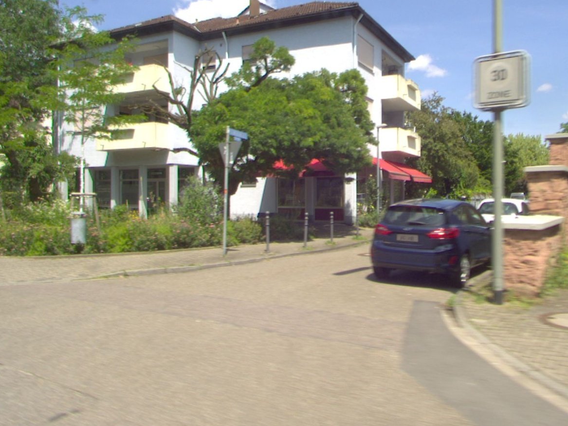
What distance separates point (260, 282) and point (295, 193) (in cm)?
1545

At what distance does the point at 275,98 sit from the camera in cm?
1476

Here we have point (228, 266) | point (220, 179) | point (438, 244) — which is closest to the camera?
point (438, 244)

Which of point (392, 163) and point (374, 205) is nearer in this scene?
point (374, 205)

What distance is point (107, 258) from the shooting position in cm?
1182

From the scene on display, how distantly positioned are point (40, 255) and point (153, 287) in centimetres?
525

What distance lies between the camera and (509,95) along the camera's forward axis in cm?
623

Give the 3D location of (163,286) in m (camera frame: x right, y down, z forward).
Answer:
(-2.06, 1.21, 8.54)

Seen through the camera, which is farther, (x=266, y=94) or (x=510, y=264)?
(x=266, y=94)

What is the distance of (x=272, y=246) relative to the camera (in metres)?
14.8

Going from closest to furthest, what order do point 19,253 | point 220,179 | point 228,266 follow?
point 228,266
point 19,253
point 220,179

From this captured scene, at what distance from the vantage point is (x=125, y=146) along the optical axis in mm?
25437

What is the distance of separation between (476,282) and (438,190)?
25083 mm

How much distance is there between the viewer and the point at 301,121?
14466 millimetres

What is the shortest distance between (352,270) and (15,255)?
8.35 m

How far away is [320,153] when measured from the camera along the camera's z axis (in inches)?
670

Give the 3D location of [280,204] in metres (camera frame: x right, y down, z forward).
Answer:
(-0.13, -0.42, 24.74)

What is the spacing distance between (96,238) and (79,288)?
3.85m

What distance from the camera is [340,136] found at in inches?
647

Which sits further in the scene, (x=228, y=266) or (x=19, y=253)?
(x=19, y=253)

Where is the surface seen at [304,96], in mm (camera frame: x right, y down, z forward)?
(750, -3884, 16497)

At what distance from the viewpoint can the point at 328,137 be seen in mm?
15742

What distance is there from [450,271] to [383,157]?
18958 mm
